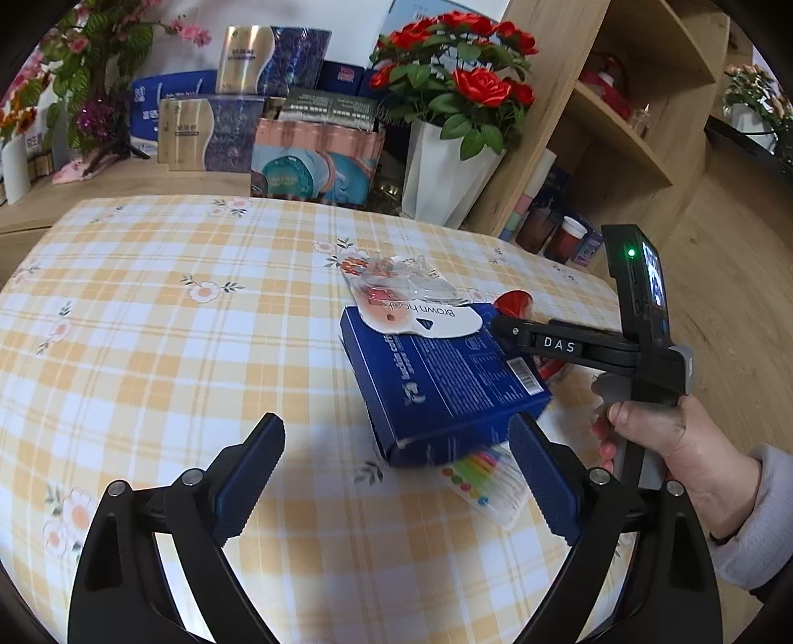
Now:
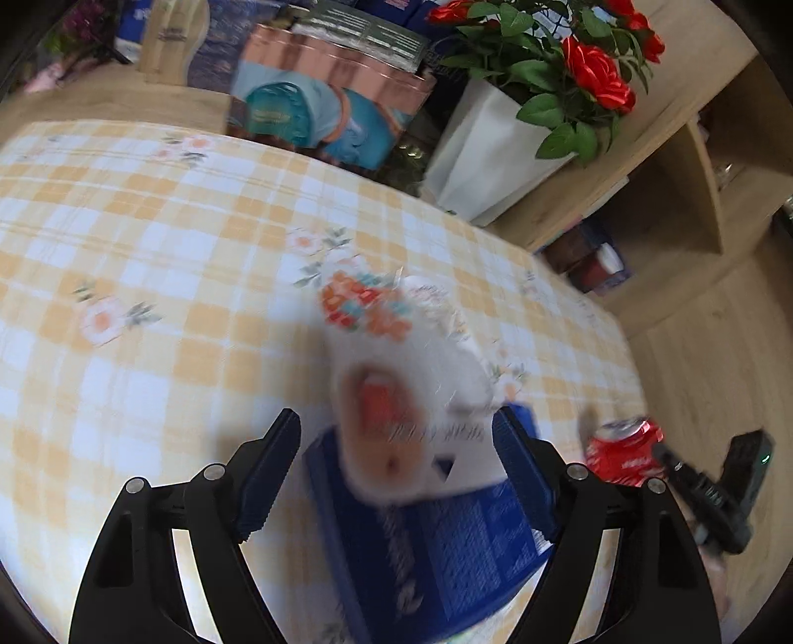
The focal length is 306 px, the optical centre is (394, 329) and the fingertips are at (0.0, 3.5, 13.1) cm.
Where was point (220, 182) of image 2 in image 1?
[261, 222]
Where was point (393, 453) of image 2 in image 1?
[389, 312]
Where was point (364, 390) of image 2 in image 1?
[370, 291]
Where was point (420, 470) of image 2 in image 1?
[409, 322]
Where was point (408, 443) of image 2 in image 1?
[398, 309]
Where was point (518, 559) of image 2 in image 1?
[506, 392]
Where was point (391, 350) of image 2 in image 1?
[385, 280]
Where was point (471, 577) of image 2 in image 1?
[465, 392]
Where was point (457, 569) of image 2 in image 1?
[451, 384]
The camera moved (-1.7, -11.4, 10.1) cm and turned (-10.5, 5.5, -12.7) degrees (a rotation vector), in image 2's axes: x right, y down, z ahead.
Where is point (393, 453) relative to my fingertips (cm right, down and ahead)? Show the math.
Same point in image 1: (389, 312)
Lens distortion: small
Corrected for the turn = (389, 312) rotated by (10.5, -5.5, 12.7) degrees = (369, 251)
Disparity in y = 251 − 453 = -202 px
Pixels from centre = 251 − 329 = -78 px
Depth = (focal length × move down − pixels from centre × move ahead) / disparity = (306 × (-11.4) − (-78) × 10.1) / (-202) = (-3488.4 − (-787.8)) / (-202) = -2700.6 / (-202) = 13.4 cm
Right of the camera ≈ 0.0 cm
Down from the camera ≈ 5.8 cm
From the fingertips = (right, down, depth) − fingertips = (0.0, 5.8, 13.4) − (0.0, 3.5, 13.1) = (0.0, 2.3, 0.3) cm
Between the fingers? no
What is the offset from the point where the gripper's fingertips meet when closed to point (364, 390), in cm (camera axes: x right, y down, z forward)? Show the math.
Same point in image 1: (370, 291)
Lens distortion: small
Corrected for the turn = (370, 291) rotated by (10.5, -5.5, 12.7) degrees = (355, 224)
Disparity in y = 224 − 390 = -166 px
Pixels from centre = 224 − 329 = -105 px
Depth = (focal length × move down − pixels from centre × move ahead) / disparity = (306 × (-11.4) − (-105) × 10.1) / (-166) = (-3488.4 − (-1060.5)) / (-166) = -2427.9 / (-166) = 14.6 cm
Right of the camera = (x − centre x) × depth / focal length = (364 − 394) × 14.6 / 306 = -1.4 cm
Down from the camera = (y − centre y) × depth / focal length = (390 − 329) × 14.6 / 306 = 2.9 cm
From the fingertips = (right, down, depth) − fingertips = (-1.4, 2.9, 14.6) − (0.0, 3.5, 13.1) = (-1.4, -0.6, 1.5) cm
Between the fingers? no
